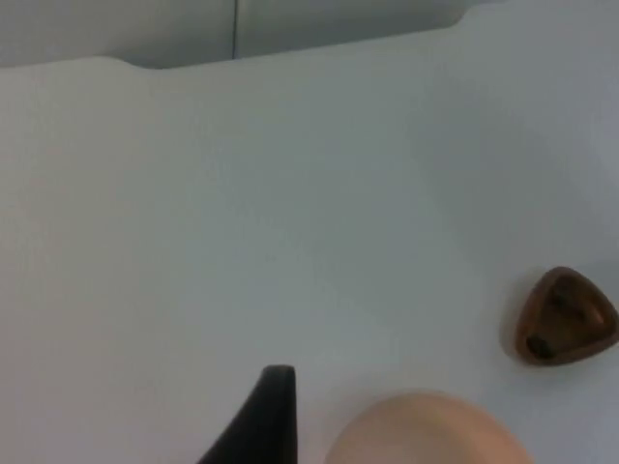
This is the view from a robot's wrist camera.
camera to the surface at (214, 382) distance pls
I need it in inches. Maybe 17.0 inches.
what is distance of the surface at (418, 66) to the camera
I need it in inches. The surface at (418, 66) sits about 25.6 inches away.
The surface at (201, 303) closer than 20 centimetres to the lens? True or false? False.
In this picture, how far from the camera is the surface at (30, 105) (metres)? 0.535 metres from the camera.
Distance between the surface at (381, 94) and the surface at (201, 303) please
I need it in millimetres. It comes to 300 millimetres.
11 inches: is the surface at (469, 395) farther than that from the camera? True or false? True.
